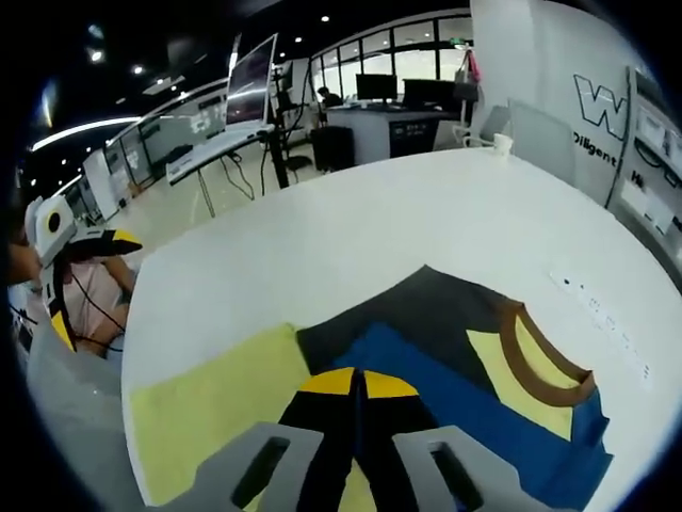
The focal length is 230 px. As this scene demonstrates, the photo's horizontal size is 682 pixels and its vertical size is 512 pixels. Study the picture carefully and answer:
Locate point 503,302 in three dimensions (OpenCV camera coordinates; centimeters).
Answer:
(15.5, 3.6, 19.5)

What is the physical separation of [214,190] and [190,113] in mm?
3736

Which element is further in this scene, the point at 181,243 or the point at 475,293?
the point at 181,243

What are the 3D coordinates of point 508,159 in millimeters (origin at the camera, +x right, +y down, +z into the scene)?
(542, -377, 586)

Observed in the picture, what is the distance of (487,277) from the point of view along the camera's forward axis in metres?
0.228

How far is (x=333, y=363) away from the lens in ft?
0.563

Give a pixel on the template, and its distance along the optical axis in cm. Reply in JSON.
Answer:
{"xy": [203, 411], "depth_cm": 13.7}

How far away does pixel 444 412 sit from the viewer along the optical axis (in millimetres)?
133

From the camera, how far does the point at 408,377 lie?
0.157 meters

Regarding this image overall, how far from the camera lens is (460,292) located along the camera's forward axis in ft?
0.696

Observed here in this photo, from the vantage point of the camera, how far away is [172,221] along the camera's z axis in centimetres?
214.8

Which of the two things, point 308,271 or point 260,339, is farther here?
point 308,271

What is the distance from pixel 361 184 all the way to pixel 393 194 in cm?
7.6

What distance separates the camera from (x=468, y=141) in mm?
1682

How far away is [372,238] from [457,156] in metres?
0.483

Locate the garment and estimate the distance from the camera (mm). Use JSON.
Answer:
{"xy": [458, 400], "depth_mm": 138}

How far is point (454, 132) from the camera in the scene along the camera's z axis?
174.9 cm

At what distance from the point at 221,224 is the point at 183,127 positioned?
20.604 ft

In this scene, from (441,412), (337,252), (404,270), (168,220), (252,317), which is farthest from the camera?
(168,220)
